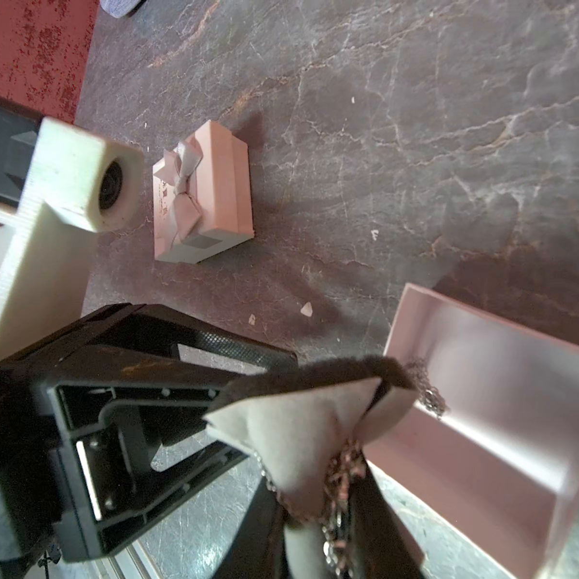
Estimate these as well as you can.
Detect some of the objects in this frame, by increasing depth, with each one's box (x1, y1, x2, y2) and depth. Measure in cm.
silver chain necklace: [255, 439, 367, 579]; 7.3 cm
silver chain necklace: [405, 358, 448, 419]; 15.9 cm
gift box with bow: [152, 120, 254, 263]; 21.3 cm

